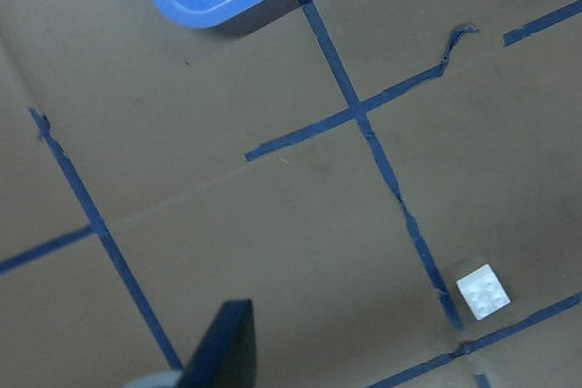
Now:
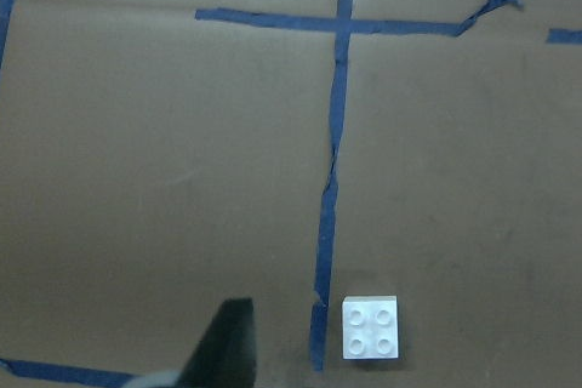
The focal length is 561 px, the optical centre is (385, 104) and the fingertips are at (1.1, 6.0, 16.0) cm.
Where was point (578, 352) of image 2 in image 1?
out of view
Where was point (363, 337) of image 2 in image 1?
[484, 303]
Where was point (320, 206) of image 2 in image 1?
[410, 237]
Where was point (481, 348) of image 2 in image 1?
[554, 263]
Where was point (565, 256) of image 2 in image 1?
[581, 182]
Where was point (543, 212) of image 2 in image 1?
[555, 163]
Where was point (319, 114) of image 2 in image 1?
[375, 179]
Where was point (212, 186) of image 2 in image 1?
[331, 263]
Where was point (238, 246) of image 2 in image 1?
[370, 290]
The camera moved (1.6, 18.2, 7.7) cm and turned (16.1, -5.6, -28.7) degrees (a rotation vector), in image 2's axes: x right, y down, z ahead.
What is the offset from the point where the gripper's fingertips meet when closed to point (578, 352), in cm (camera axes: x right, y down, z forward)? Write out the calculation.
In image 1: out of view, so can't triangulate
Depth by eye ≈ 33.5 cm
Right of the camera = (x − centre x) × depth ÷ focal length = (578 − 385) × 33.5 ÷ 561 = 11.5 cm
Down from the camera = (y − centre y) × depth ÷ focal length = (352 − 104) × 33.5 ÷ 561 = 14.8 cm
Offset = (right, down, depth) − fingertips = (11.5, 14.8, 33.5) − (1.1, 6.0, 16.0) = (10.4, 8.8, 17.5) cm
Between the fingers? no
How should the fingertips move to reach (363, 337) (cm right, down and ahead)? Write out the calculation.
In image 1: (484, 303)
Lens distortion: small
Without the rotation = (484, 303) rotated by (-16.1, 5.6, 28.7) degrees = (389, 549)
Shift in y = 549 − 337 = 212 px
Pixels from centre = 549 − 104 = 445 px
Depth = (focal length × move down − pixels from centre × move ahead) ÷ shift = (561 × 18.2 − 445 × 7.7) ÷ 212 = (10210.2 − 3426.5) ÷ 212 = 6783.7 ÷ 212 = 32.0 cm
Right of the camera = (x − centre x) × depth ÷ focal length = (363 − 385) × 32.0 ÷ 561 = -1.3 cm
Down from the camera = (y − centre y) × depth ÷ focal length = (337 − 104) × 32.0 ÷ 561 = 13.3 cm
Offset = (right, down, depth) − fingertips = (-1.3, 13.3, 32.0) − (1.1, 6.0, 16.0) = (-2.4, 7.3, 16.0) cm
Between the fingers? no
